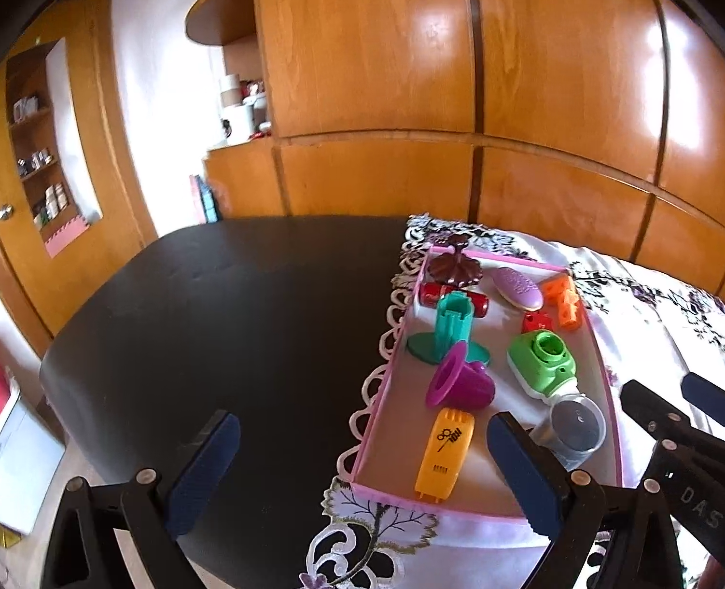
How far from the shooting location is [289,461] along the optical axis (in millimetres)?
189

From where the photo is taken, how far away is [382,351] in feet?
0.897

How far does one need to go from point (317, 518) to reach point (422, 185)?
521 millimetres

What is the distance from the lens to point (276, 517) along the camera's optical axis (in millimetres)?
152

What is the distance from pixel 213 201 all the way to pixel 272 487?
75.3 centimetres

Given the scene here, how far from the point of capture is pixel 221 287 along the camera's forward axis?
40.1cm

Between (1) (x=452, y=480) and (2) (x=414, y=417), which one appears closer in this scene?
(1) (x=452, y=480)

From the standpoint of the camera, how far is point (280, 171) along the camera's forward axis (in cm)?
56.7

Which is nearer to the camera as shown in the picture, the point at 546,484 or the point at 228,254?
the point at 546,484

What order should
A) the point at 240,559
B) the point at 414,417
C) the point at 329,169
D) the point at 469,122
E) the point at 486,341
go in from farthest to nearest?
the point at 329,169 > the point at 469,122 > the point at 486,341 > the point at 414,417 > the point at 240,559

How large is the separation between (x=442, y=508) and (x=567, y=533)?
111 millimetres

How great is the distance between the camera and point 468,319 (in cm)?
21.8

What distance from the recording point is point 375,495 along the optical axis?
0.144m

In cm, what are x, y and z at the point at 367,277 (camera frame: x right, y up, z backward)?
(0.6, 2.2, -37.7)

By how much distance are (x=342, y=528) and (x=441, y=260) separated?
27.8 cm

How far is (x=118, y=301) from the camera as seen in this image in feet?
1.376

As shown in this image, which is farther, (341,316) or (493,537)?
(341,316)

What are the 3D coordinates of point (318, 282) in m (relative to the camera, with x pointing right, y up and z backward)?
(-0.057, 0.016, -0.379)

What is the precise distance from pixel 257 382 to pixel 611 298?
1.489 ft

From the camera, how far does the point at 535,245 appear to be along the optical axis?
424 millimetres

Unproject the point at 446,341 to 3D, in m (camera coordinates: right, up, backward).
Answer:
(0.067, -0.036, -0.228)

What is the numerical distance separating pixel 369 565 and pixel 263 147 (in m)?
0.672

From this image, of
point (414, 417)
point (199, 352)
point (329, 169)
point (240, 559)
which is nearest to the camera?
point (240, 559)
